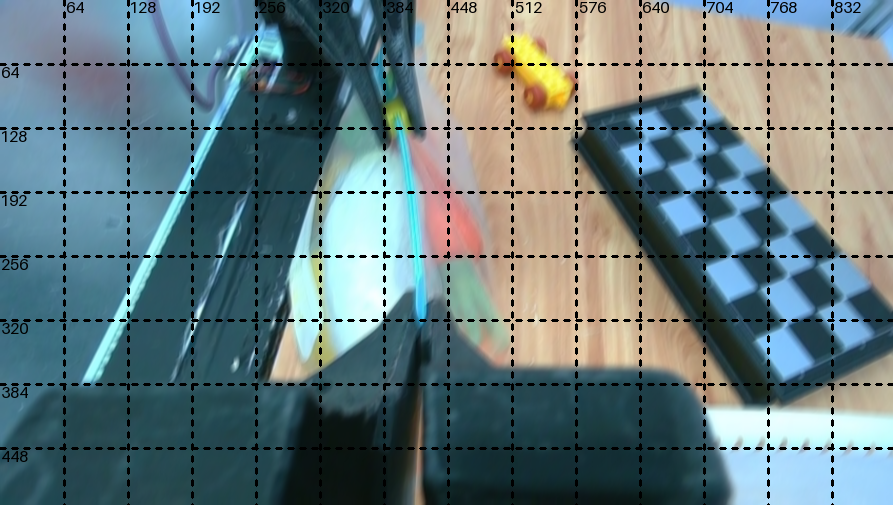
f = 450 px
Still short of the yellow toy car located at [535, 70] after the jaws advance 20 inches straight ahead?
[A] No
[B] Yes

[A] No

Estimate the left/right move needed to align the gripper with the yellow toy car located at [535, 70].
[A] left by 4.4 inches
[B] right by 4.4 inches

[B] right by 4.4 inches

